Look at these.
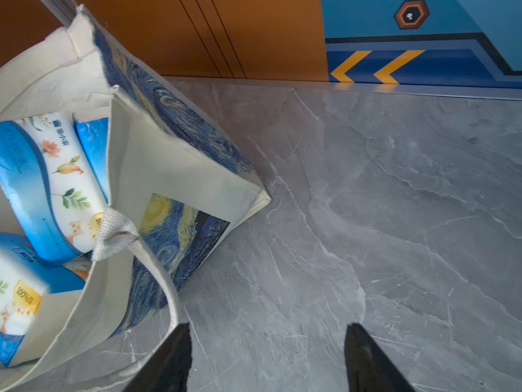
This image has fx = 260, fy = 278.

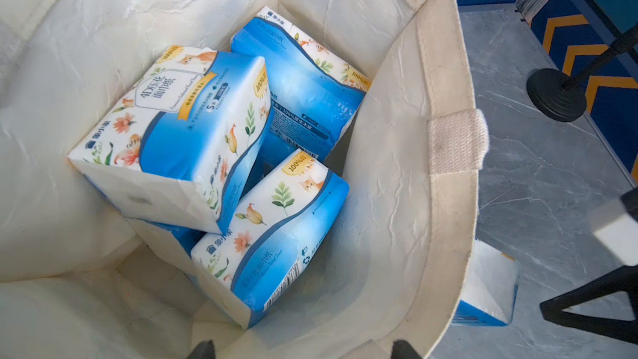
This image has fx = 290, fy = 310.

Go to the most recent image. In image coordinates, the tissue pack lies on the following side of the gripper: left.
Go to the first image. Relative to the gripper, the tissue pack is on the left.
